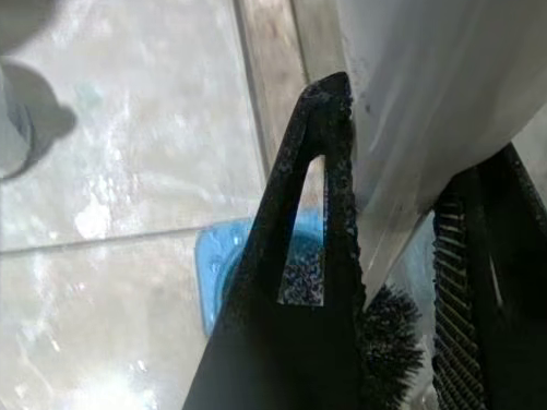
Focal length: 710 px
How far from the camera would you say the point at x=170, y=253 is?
57.4 cm.
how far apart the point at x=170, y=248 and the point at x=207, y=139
10.1 cm.
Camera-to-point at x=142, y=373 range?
54.6 cm.
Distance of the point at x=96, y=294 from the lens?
56.3 cm.
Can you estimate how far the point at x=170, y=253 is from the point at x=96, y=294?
6.4 cm.
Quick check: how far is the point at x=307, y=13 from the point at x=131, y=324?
29.1 cm.
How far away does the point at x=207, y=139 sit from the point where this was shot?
60.8 cm.
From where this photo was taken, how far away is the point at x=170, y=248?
57.5 cm.
